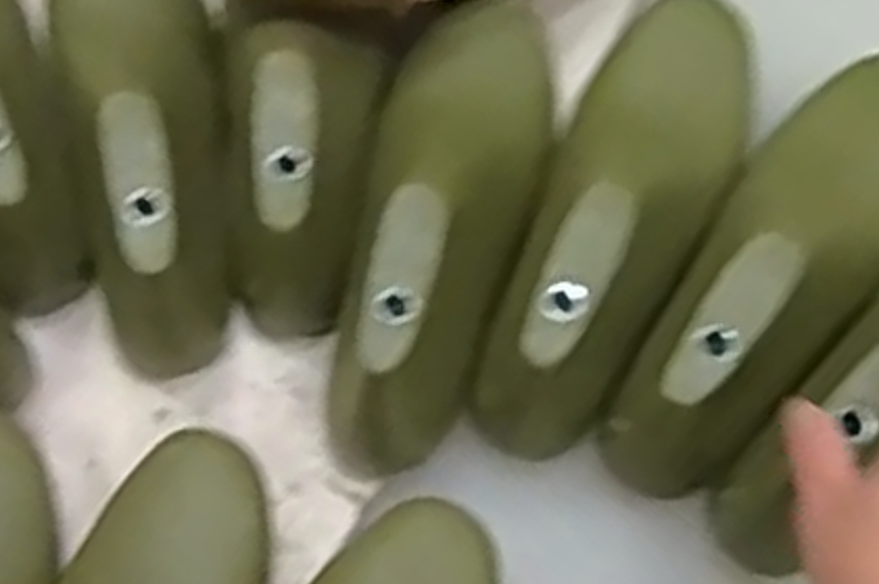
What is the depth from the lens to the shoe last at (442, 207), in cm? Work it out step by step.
Edges: (510, 0), (352, 473)
Physical size parallel to the image plane: about 22.0 cm
Size in pixels = sqrt((510 - 352)^2 + (473 - 0)^2) = 499 px
Focal length: about 1400 px
Depth = focal length * physical size / size in pixels = 1400 * 22.0 / 499 = 61.7 cm
